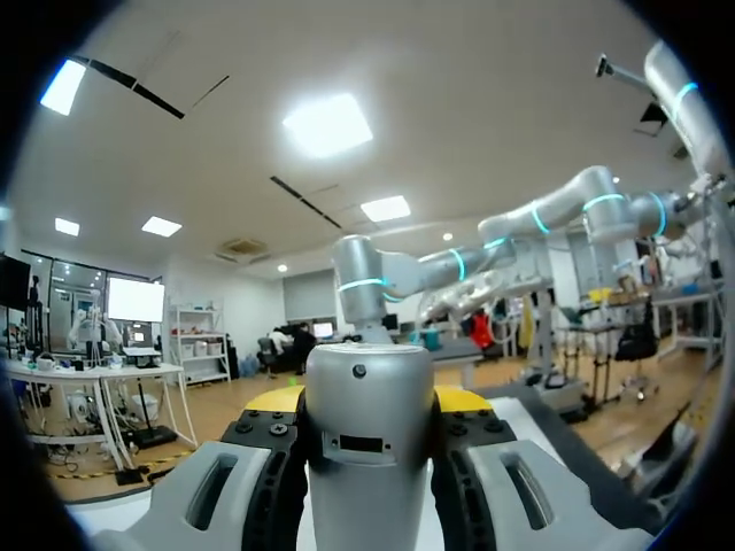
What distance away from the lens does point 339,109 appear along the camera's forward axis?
1.495 metres

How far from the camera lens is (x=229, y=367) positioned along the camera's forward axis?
414.8 centimetres

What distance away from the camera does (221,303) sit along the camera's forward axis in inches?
173.57

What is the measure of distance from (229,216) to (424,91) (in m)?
2.883

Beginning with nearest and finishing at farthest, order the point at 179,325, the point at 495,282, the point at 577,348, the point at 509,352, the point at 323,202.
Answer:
1. the point at 495,282
2. the point at 577,348
3. the point at 323,202
4. the point at 179,325
5. the point at 509,352

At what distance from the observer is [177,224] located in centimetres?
266.4

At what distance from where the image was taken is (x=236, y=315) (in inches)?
184.81

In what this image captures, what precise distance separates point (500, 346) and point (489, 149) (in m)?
3.657

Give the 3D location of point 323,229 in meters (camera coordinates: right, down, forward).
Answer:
(-0.822, -0.904, 3.885)

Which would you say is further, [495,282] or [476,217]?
[476,217]

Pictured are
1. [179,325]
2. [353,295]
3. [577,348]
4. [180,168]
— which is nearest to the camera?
[353,295]

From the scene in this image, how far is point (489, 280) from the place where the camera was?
1.481 meters

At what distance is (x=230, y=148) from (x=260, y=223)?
5.484 feet

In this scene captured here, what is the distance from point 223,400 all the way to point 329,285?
3.257 m

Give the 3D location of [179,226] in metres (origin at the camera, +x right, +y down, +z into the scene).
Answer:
(-2.924, -0.866, 2.749)

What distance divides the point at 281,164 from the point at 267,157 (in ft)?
0.621

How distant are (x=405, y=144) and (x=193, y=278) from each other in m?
4.591

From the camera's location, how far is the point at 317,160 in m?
2.185

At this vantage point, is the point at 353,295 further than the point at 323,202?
No

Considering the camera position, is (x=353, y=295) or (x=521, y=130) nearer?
(x=353, y=295)

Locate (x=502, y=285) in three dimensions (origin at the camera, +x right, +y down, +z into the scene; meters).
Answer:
(0.881, 0.009, 1.500)

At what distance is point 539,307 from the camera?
6.026ft

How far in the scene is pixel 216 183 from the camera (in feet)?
6.983
